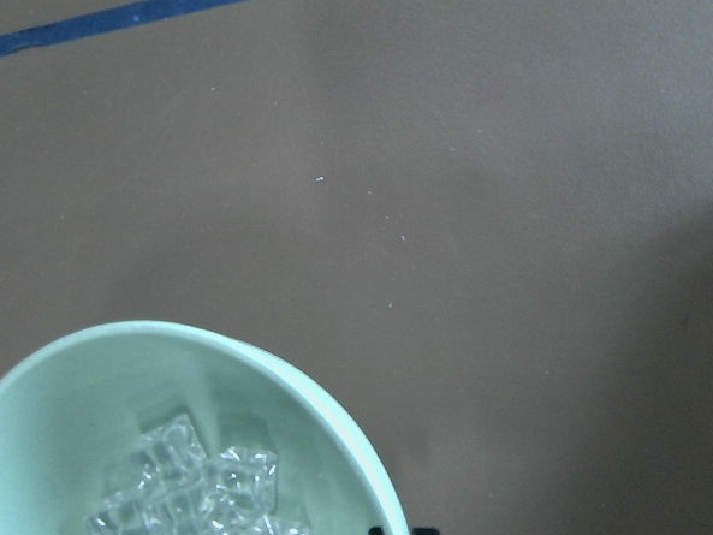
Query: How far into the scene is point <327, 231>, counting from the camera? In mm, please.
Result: 217 millimetres or so.
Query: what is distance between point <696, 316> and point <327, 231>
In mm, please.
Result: My estimate is 134 millimetres.
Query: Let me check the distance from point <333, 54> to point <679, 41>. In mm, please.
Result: roughly 125 millimetres
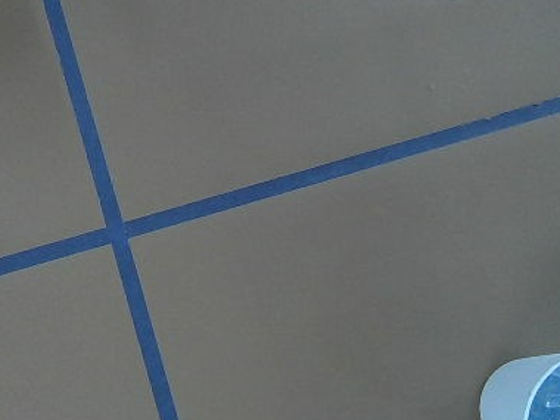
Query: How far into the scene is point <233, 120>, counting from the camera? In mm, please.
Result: 413 millimetres or so.
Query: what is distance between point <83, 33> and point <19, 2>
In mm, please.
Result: My estimate is 42 millimetres.
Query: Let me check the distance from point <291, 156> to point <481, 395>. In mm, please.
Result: roughly 179 millimetres
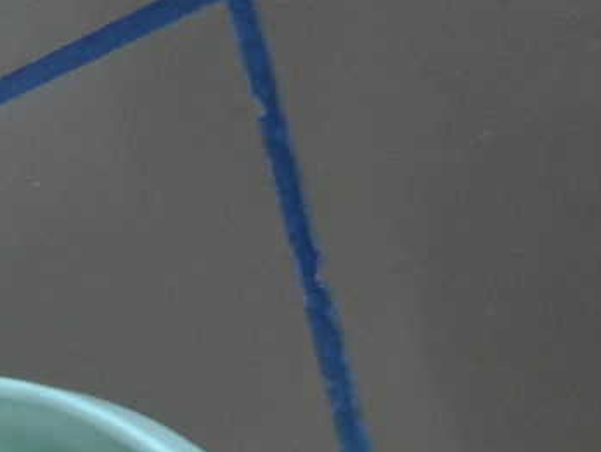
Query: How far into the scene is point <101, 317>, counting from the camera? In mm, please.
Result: 285 millimetres or so.
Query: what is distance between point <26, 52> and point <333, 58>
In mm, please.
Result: My estimate is 124 millimetres.
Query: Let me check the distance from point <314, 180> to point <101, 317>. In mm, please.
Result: roughly 94 millimetres
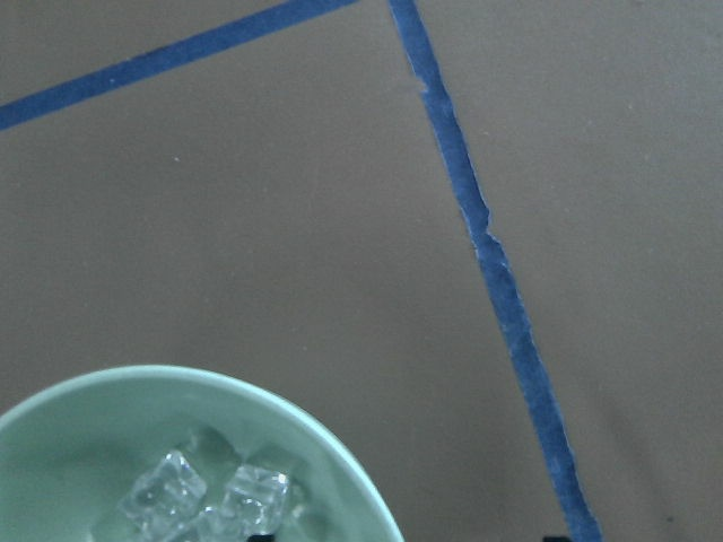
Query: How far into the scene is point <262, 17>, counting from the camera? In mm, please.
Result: 198 millimetres or so.
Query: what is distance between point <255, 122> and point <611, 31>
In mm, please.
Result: My estimate is 133 millimetres.
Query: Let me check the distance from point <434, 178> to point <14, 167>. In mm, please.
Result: roughly 161 millimetres
